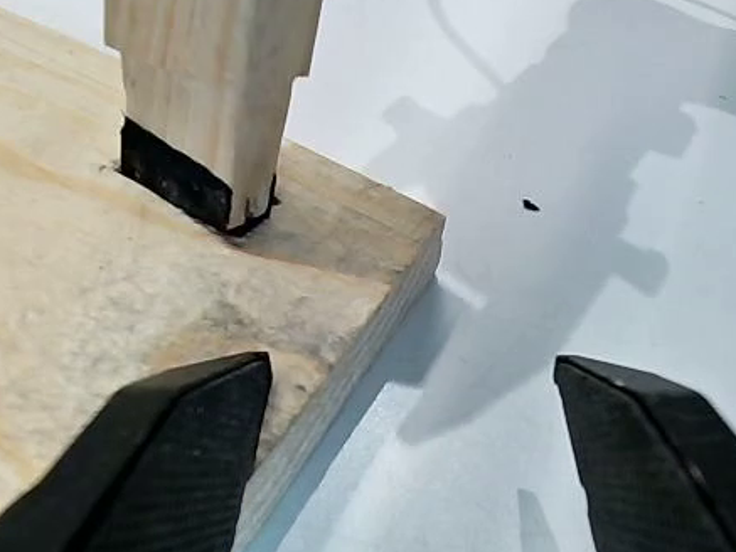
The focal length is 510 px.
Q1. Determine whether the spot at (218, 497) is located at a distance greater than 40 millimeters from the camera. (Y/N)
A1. Y

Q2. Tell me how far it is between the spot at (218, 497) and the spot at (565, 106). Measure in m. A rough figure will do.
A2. Just about 0.18 meters.

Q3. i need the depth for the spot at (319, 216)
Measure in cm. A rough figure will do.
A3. Roughly 13 centimeters from the viewpoint.

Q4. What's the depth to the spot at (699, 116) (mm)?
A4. Roughly 191 millimeters from the viewpoint.

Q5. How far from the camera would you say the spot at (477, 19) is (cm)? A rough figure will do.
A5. 23 centimeters from the camera.

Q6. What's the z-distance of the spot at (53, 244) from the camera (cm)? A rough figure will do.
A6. Roughly 12 centimeters.

